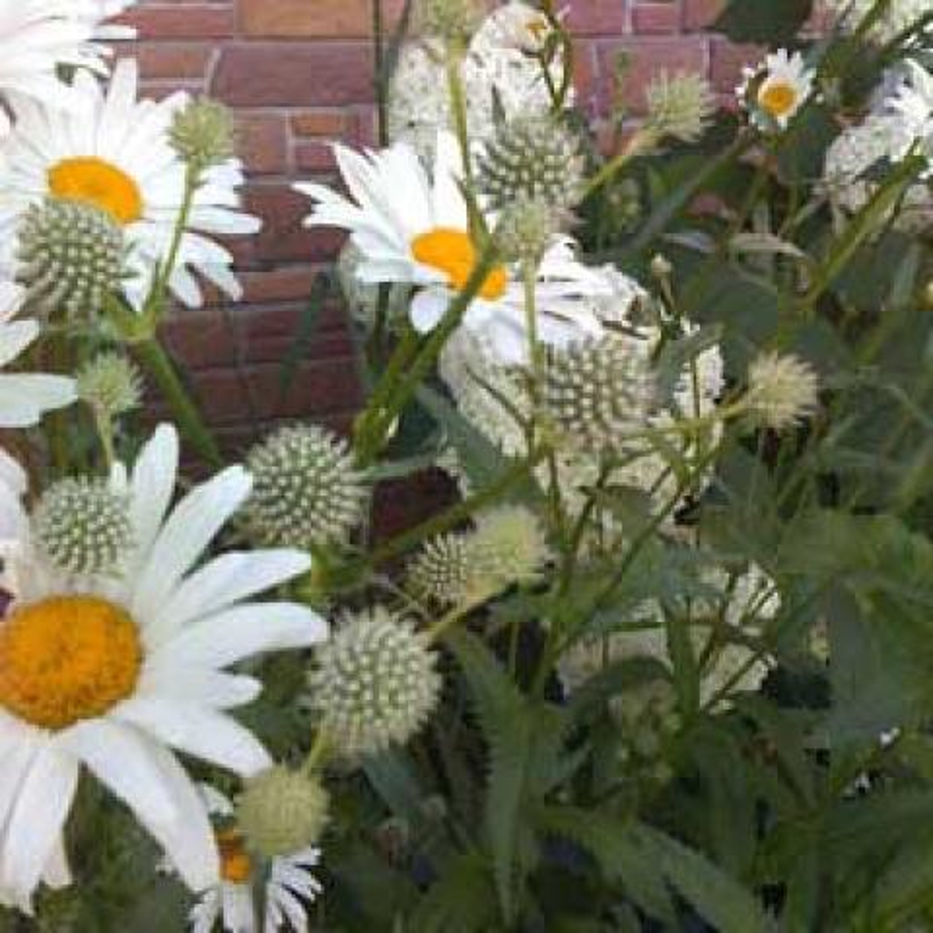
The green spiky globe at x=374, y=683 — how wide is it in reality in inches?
0.8 in.
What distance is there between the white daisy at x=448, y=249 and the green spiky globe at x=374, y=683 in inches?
5.0 in.
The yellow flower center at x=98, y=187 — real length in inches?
0.7 in.
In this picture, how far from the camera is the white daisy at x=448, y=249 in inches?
21.7 in.
